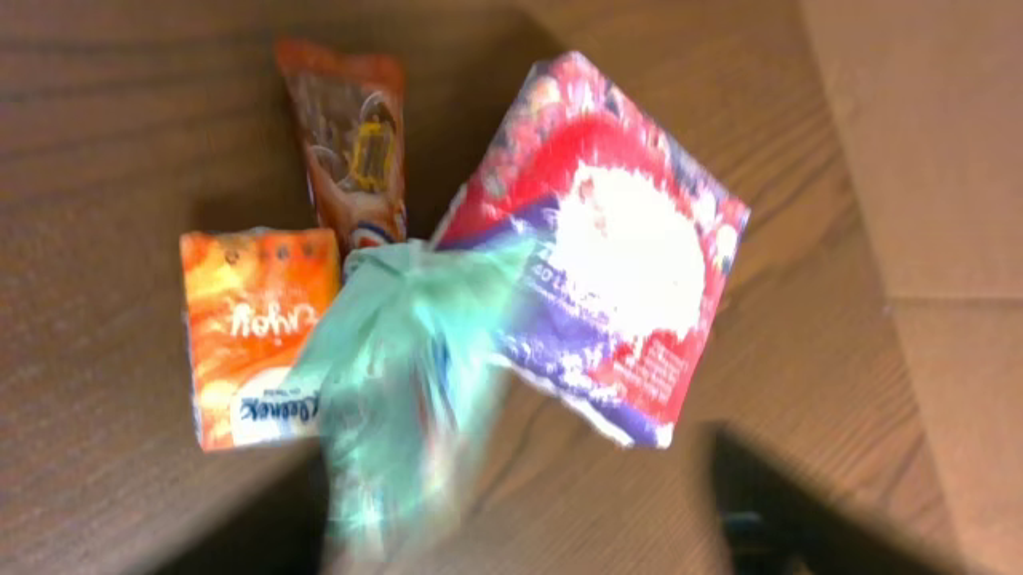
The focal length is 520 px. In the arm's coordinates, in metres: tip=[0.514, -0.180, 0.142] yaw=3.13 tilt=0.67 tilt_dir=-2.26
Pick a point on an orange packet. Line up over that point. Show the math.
Orange packet: at (261, 272)
Spot straight below the gripper: (359, 387)
Error right in the image: about -0.042 m
Error up in the image: about 0.045 m
Image right, in the arm's axes = (cos(yaw), sin(yaw)) = (cos(3.13), sin(3.13)) = (-1.000, 0.012)
Image up, in the arm's axes = (-sin(yaw), cos(yaw)) = (-0.012, -1.000)
Move = error right * image right + error up * image up = -0.042 * (-1.000, 0.012) + 0.045 * (-0.012, -1.000) = (0.041, -0.046) m
Goal = tip + move = (0.514, -0.180) + (0.041, -0.046) = (0.555, -0.226) m
Distance to move = sqrt(0.041^2 + (-0.046)^2) = 0.062 m
Lined up to begin with (within 0.02 m)? 0.062 >= 0.02, so no
